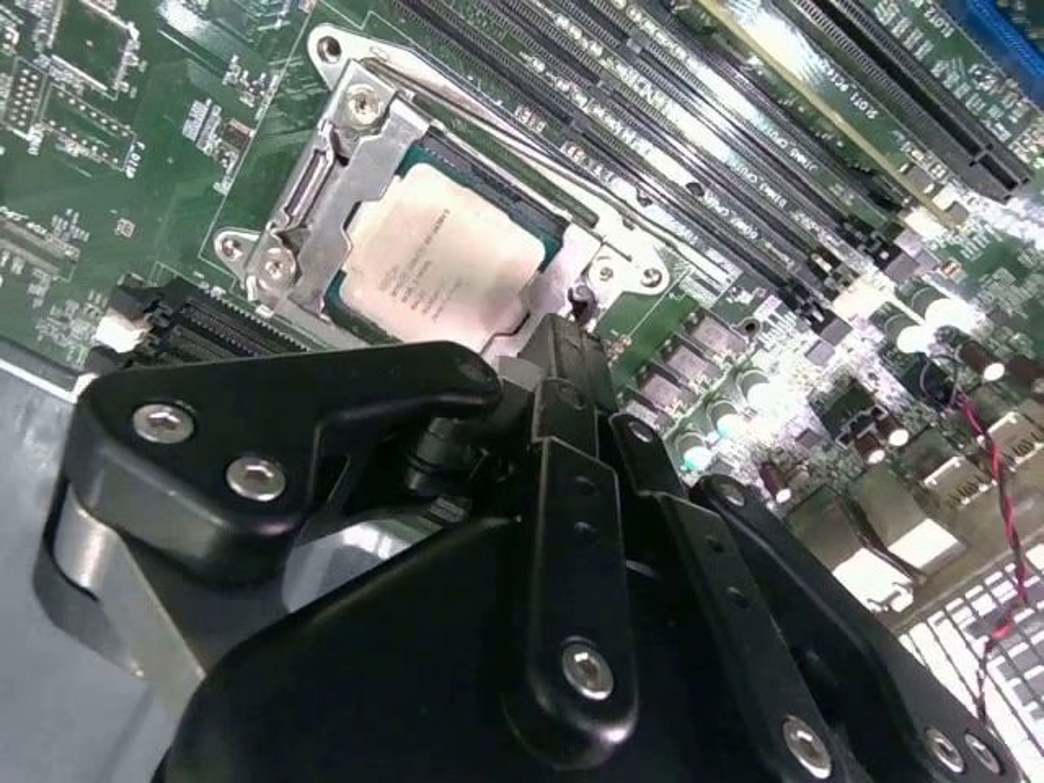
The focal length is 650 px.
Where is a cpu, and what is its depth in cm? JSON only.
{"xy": [441, 261], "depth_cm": 16.2}
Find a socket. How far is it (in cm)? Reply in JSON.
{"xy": [328, 180], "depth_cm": 15.4}
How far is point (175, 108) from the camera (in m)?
0.15
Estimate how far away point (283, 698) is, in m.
0.06
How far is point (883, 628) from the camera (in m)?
0.10
